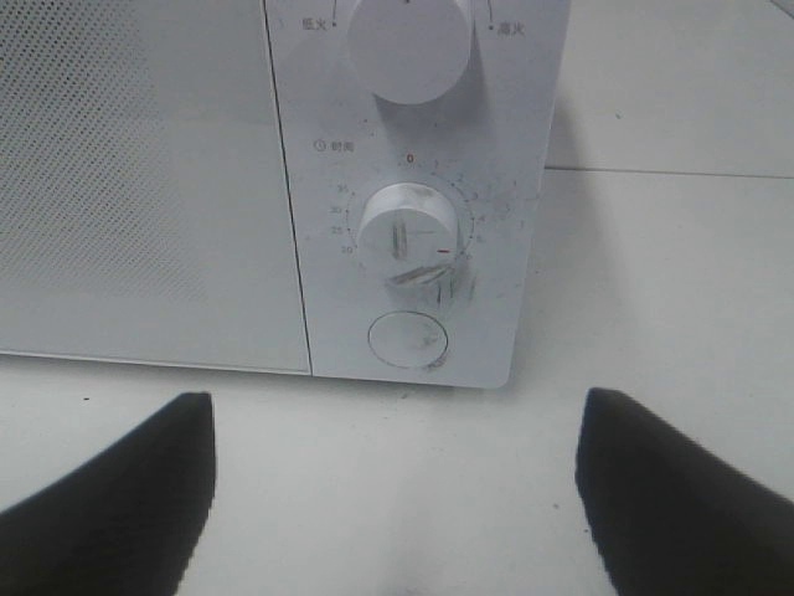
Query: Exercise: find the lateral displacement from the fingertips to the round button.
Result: right: 0.3 inches
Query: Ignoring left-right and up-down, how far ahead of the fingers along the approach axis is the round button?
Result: 5.7 inches
